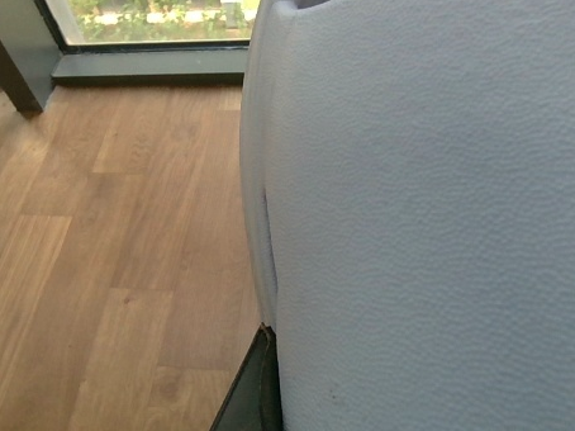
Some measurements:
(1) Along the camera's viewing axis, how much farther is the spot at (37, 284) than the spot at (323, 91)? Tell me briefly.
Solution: Something like 69.9cm.
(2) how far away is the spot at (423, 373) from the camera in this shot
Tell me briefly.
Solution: Estimated at 6.4cm.
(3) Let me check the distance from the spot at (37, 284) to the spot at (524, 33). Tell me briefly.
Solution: Best guess: 83.9cm.
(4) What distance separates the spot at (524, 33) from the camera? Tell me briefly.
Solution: It's roughly 6.4cm from the lens.
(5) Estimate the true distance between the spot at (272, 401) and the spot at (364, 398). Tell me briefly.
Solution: It comes to 1.3cm.
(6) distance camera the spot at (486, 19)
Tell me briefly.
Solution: The spot at (486, 19) sits about 6.5cm away.
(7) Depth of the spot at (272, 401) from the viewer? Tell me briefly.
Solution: 7.1cm, roughly.
